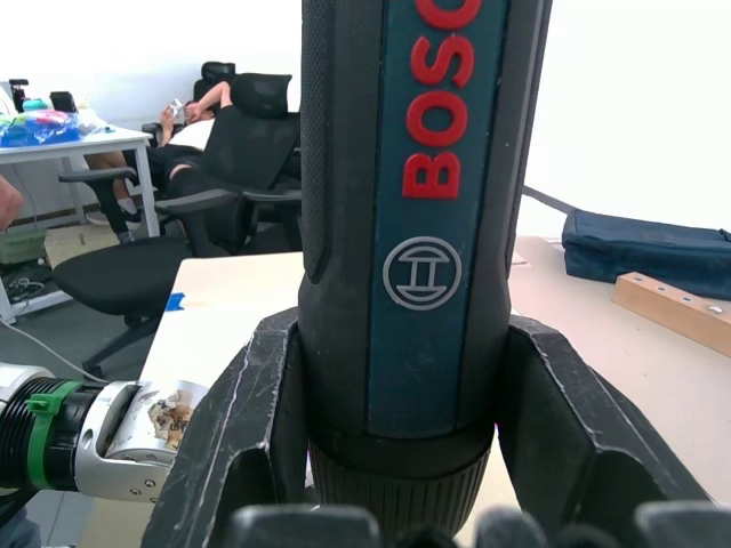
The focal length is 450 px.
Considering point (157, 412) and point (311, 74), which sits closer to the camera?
point (311, 74)

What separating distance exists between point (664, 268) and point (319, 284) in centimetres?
62.2

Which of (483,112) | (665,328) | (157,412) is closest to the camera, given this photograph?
(483,112)

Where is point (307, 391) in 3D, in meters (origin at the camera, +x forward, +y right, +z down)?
(0.080, -0.011, 0.022)

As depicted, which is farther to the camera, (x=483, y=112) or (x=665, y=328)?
(x=665, y=328)

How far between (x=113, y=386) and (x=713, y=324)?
0.520 m

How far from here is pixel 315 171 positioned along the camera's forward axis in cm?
6.4

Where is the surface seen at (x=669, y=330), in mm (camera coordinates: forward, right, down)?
(482, 326, 65)

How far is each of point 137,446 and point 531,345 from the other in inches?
8.47

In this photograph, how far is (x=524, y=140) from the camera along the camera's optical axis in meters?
0.063

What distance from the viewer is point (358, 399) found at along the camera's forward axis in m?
0.073

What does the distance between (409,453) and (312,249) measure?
3.8cm

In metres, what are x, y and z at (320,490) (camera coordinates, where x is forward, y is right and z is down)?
(0.090, -0.010, 0.044)

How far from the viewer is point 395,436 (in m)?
0.075

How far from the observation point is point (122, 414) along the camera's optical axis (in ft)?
0.771

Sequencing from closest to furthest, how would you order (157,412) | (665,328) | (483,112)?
(483,112) → (157,412) → (665,328)

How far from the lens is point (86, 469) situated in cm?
21.7

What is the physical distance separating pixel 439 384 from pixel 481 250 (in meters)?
0.023

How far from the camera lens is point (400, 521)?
0.080 meters

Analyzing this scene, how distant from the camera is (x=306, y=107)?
0.210 ft

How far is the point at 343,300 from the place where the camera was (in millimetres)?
68

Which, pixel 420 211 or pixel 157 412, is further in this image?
pixel 157 412
